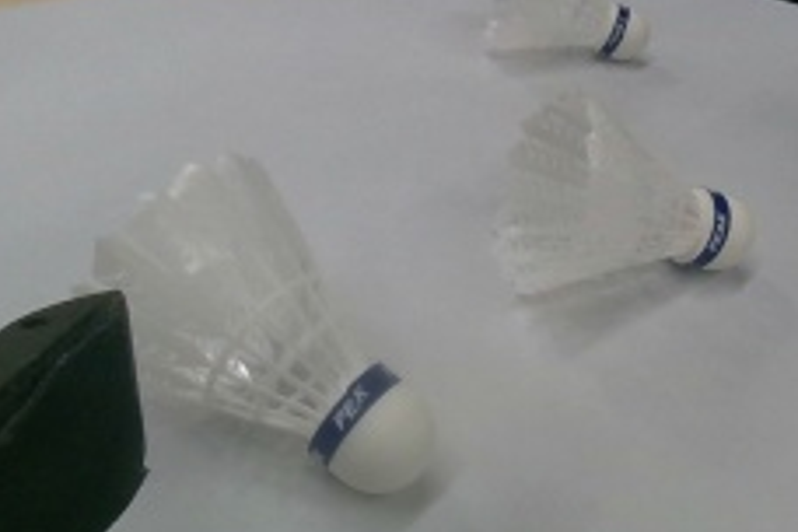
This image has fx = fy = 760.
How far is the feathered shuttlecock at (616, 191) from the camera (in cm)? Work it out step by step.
True size ≈ 4.7 cm
Edges: (607, 114), (626, 264)
Size in pixels = √((626 - 607)² + (264 - 114)²) = 151 px
Distance = focal length · true size / size in pixels = 760 · 4.7 / 151 = 23.7 cm
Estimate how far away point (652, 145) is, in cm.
32.7
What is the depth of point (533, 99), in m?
0.353
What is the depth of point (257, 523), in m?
0.168
